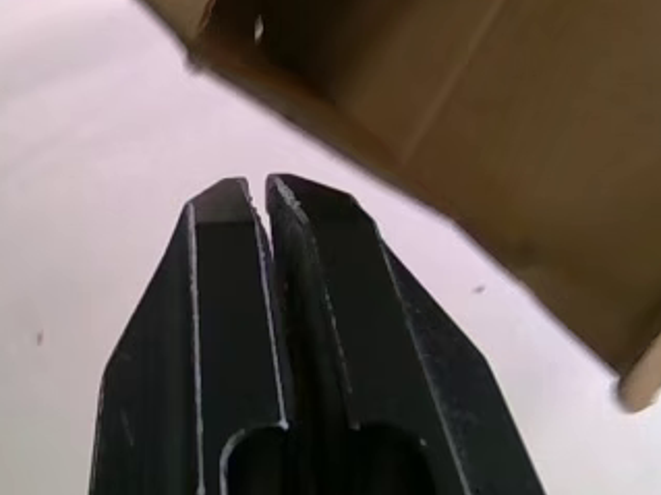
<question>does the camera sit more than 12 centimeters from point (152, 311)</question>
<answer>no</answer>
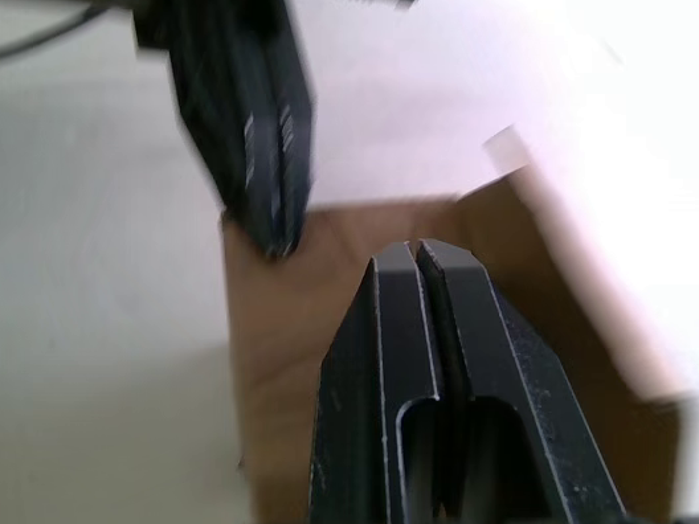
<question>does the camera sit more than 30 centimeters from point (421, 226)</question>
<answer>no</answer>
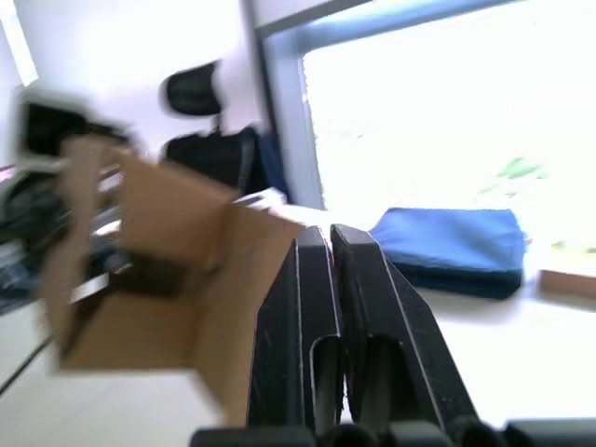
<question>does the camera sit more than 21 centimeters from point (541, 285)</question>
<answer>yes</answer>
